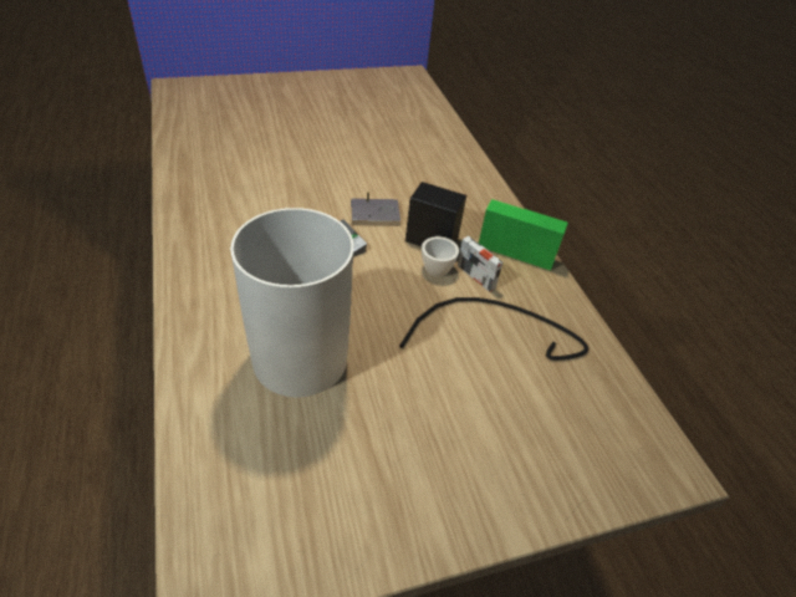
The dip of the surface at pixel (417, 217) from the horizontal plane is 90 degrees.
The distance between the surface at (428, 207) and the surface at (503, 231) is 5.1 inches.
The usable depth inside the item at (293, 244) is 7.6 inches.
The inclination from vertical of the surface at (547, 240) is 0 degrees.
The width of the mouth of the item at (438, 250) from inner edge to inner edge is 1.9 inches.
